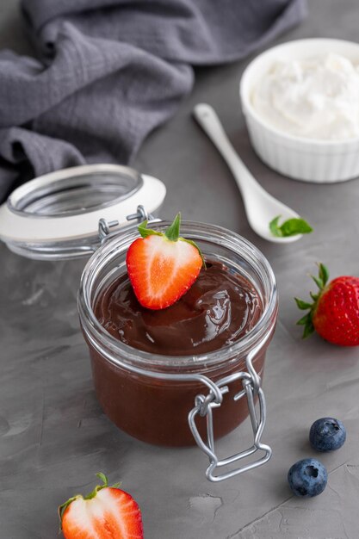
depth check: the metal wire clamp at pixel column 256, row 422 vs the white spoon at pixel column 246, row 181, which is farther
white spoon

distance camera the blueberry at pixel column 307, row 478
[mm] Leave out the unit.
447

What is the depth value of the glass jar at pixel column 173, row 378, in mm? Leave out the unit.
424

